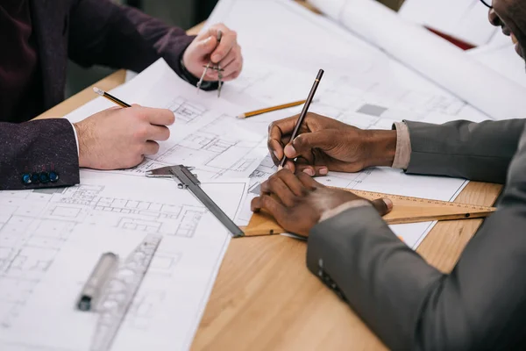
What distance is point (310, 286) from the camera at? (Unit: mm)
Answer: Depth: 1150 millimetres.
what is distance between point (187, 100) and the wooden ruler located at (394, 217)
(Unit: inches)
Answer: It's about 18.7 inches.
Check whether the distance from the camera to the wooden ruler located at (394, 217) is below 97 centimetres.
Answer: No
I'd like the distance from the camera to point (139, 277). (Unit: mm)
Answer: It's 1127 millimetres away.
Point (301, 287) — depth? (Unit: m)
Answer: Roughly 1.147 metres.
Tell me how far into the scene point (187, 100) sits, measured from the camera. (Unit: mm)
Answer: Somewhere near 1565 millimetres.
